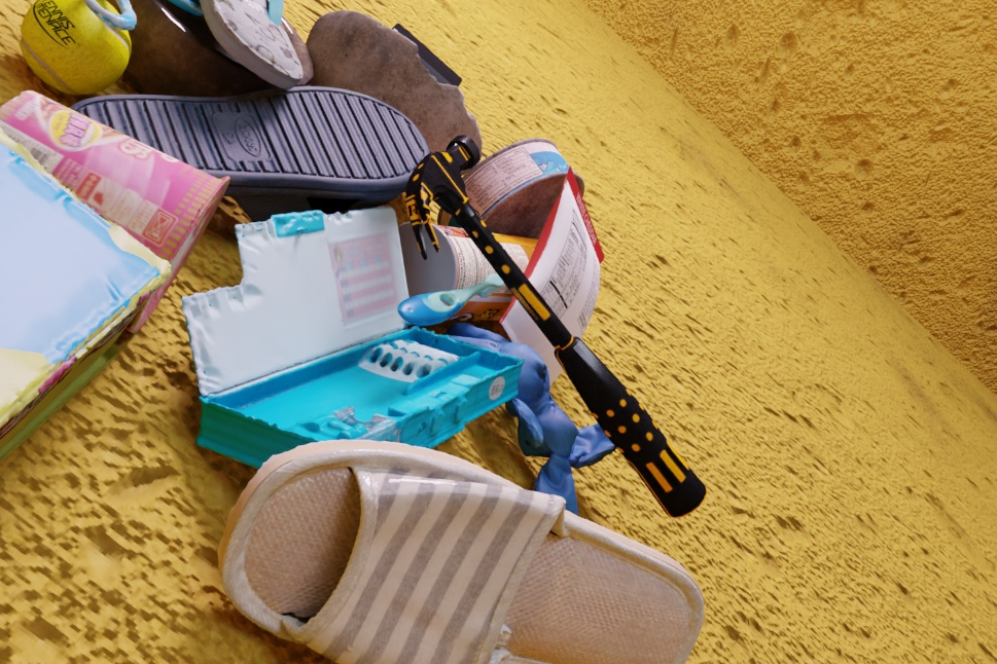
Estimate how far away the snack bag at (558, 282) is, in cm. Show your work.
Edges: (572, 171), (551, 380)
Physical size parallel to the image plane ≈ 16.9 cm
Size in pixels = sqrt((572 - 551)^2 + (380 - 171)^2) = 210 px
Focal length ≈ 940 px
Depth = focal length * physical size / size in pixels = 940 * 16.9 / 210 = 75.6 cm
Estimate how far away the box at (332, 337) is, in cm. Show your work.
Edges: (193, 360), (520, 360)
Physical size parallel to the image plane ≈ 19.7 cm
Size in pixels = 520 - 193 = 327 px
Depth = focal length * physical size / size in pixels = 940 * 19.7 / 327 = 56.6 cm
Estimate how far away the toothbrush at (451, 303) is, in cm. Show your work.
Edges: (399, 315), (504, 286)
Physical size parallel to the image plane ≈ 7.0 cm
Size in pixels = sqrt((504 - 399)^2 + (315 - 286)^2) = 109 px
Depth = focal length * physical size / size in pixels = 940 * 7.0 / 109 = 60.4 cm
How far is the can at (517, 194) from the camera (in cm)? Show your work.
Edges: (463, 177), (565, 176)
Physical size parallel to the image plane ≈ 9.1 cm
Size in pixels = sqrt((565 - 463)^2 + (177 - 176)^2) = 102 px
Depth = focal length * physical size / size in pixels = 940 * 9.1 / 102 = 83.9 cm
